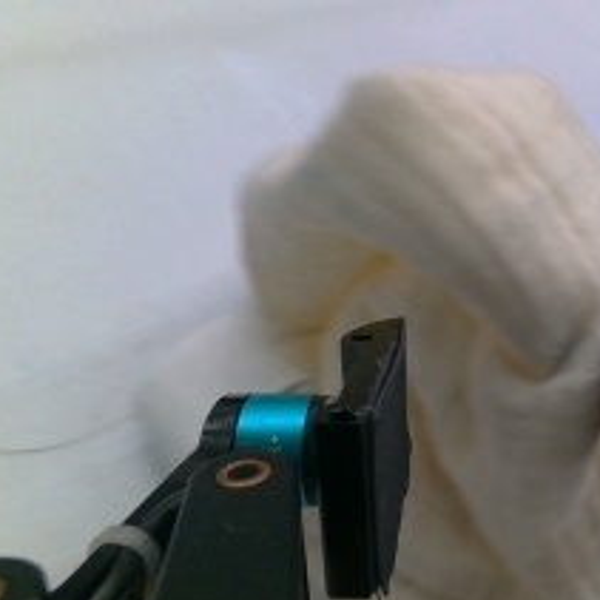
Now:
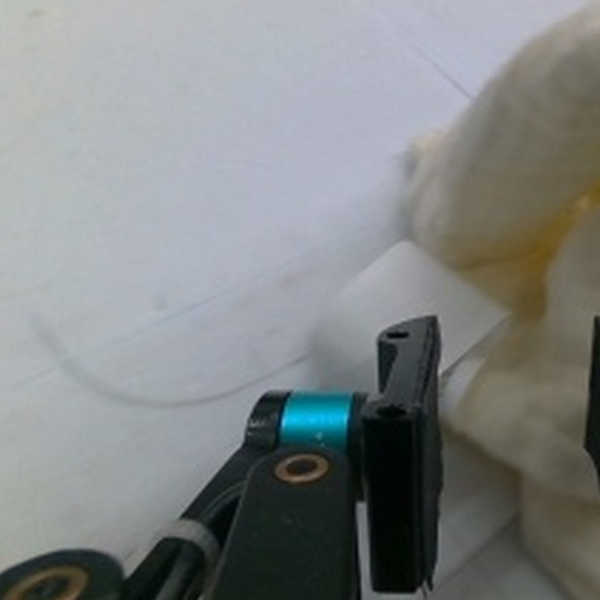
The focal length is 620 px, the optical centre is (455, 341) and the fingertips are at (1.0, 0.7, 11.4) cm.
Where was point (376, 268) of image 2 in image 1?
[192, 340]
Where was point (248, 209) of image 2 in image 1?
[116, 284]
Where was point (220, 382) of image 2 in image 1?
[61, 433]
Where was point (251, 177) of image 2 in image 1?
[124, 256]
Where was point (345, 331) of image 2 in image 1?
[163, 392]
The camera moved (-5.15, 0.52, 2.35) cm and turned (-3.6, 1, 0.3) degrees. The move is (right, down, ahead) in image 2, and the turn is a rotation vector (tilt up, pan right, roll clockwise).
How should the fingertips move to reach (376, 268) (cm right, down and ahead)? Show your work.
Same point in image 1: (192, 340)
Lens distortion: small
Without the rotation = (192, 340) rotated by (3.6, -1, -0.3) degrees = (178, 302)
Shift in x = 178 - 376 = -198 px
Pixels from centre = 178 - 455 = -277 px
Depth = (focal length * move right - pixels from centre * move ahead) / shift = (620 * (-5.15) - (-277) * 2.35) / (-198) = (-3193 - (-650.95)) / (-198) = -2542.05 / (-198) = 12.8 cm
Right of the camera = (x - centre x) * depth / focal length = (376 - 455) * 12.8 / 620 = -1.6 cm
Down from the camera = (y - centre y) * depth / focal length = (268 - 341) * 12.8 / 620 = -1.5 cm
Offset = (right, down, depth) - fingertips = (-1.6, -1.5, 12.8) - (1.0, 0.7, 11.4) = (-2.6, -2.2, 1.4) cm
Between the fingers? no
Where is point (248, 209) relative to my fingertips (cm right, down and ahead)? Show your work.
Same point in image 1: (116, 284)
Lens distortion: small
Without the rotation = (116, 284) rotated by (3.6, -1, -0.3) degrees = (99, 246)
Shift in x = 99 - 248 = -149 px
Pixels from centre = 99 - 455 = -356 px
Depth = (focal length * move right - pixels from centre * move ahead) / shift = (620 * (-5.15) - (-356) * 2.35) / (-149) = (-3193 - (-836.6)) / (-149) = -2356.4 / (-149) = 15.8 cm
Right of the camera = (x - centre x) * depth / focal length = (248 - 455) * 15.8 / 620 = -5.3 cm
Down from the camera = (y - centre y) * depth / focal length = (209 - 341) * 15.8 / 620 = -3.4 cm
Offset = (right, down, depth) - fingertips = (-5.3, -3.4, 15.8) - (1.0, 0.7, 11.4) = (-6.3, -4.1, 4.4) cm
Between the fingers? no
